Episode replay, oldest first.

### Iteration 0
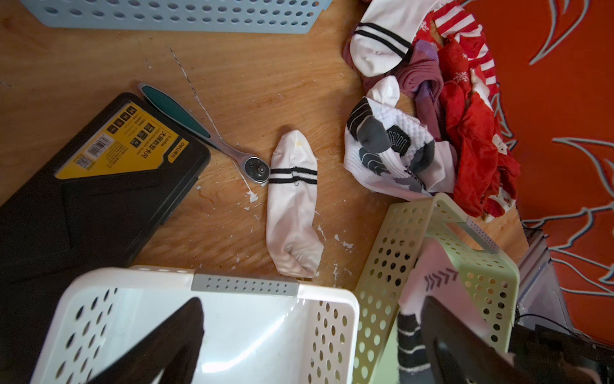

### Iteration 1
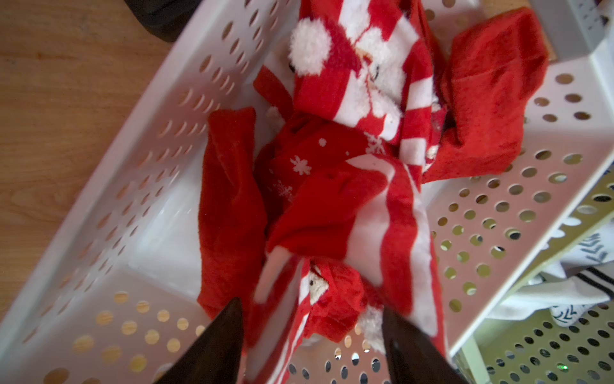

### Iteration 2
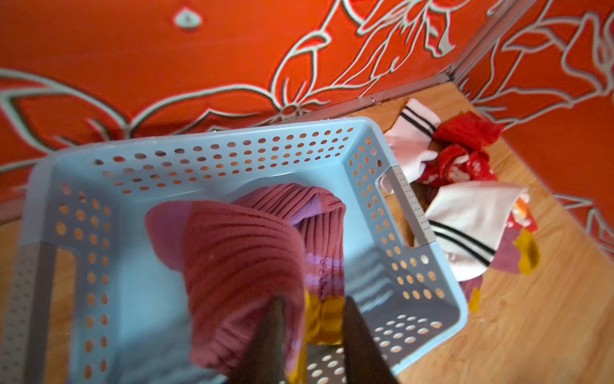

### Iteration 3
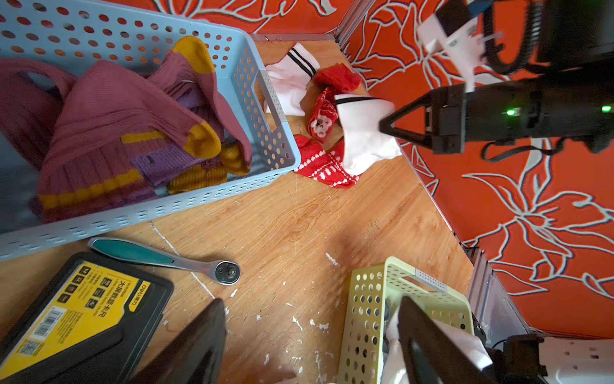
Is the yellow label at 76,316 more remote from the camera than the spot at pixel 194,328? Yes.
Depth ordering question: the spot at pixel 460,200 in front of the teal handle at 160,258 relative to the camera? No.
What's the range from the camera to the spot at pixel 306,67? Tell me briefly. 483 mm from the camera.
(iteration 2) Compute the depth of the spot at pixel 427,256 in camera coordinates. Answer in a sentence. It's roughly 206 mm from the lens.
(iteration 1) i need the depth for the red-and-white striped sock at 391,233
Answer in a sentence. The camera is 84 mm from the red-and-white striped sock at 391,233.
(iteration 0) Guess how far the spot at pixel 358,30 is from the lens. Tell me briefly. Approximately 307 mm.
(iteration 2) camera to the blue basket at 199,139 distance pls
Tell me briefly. 190 mm from the camera.
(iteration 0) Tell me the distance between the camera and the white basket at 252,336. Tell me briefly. Roughly 234 mm from the viewpoint.
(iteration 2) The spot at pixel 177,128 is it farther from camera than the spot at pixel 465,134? No.
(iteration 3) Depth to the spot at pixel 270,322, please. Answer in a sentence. The depth is 276 mm.
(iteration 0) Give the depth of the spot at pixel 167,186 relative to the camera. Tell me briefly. About 196 mm from the camera.
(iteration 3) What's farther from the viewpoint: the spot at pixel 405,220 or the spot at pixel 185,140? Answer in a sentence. The spot at pixel 405,220 is more distant.
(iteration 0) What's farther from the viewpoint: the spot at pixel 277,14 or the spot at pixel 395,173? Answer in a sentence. The spot at pixel 395,173 is the more distant one.
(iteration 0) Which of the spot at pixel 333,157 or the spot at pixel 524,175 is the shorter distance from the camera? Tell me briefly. The spot at pixel 333,157, it seems.
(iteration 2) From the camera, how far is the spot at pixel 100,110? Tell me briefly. 200 mm.
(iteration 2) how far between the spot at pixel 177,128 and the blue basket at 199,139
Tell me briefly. roughly 96 mm
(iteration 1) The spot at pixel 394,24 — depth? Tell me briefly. Approximately 117 mm.
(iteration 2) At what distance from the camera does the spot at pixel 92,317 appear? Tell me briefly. Close to 160 mm.
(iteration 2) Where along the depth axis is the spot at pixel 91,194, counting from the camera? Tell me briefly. Depth: 186 mm.
